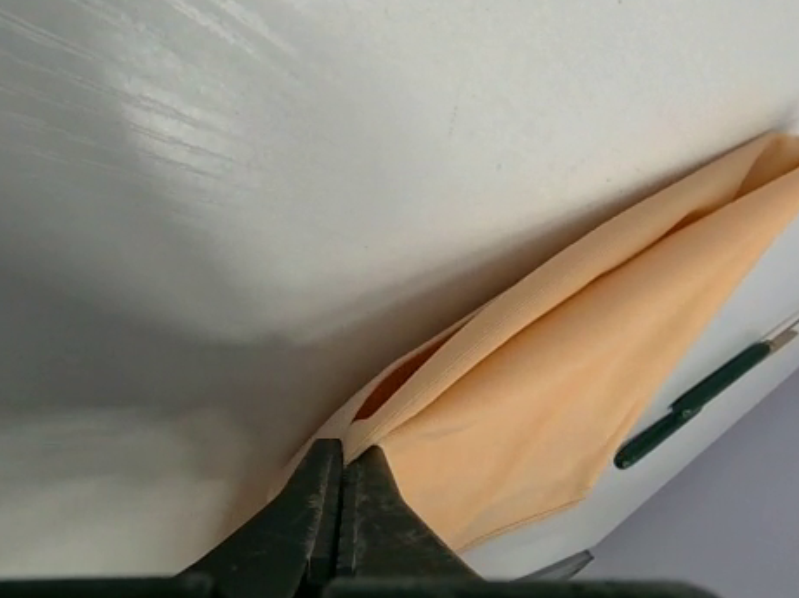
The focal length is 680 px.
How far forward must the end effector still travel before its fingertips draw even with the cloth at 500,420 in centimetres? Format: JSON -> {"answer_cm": 4.3}
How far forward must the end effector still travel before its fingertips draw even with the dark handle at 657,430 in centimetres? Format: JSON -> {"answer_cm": 17.2}
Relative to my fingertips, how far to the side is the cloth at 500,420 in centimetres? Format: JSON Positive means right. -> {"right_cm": 4.5}
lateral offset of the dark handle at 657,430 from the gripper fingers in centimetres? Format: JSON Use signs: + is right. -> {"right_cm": 19.2}
